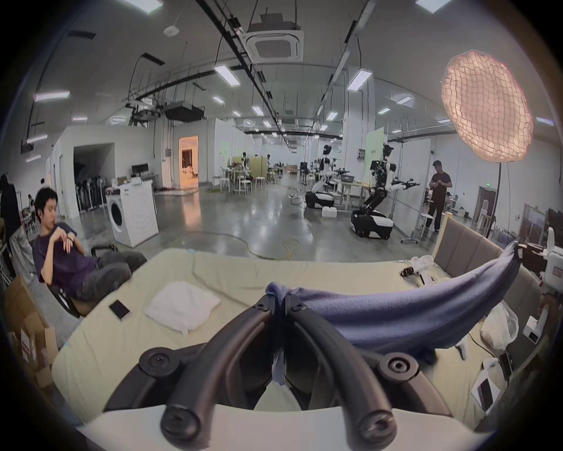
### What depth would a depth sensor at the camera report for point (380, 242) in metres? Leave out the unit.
2.28

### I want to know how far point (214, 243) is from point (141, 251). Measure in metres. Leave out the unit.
1.00

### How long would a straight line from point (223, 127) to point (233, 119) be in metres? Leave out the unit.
0.80

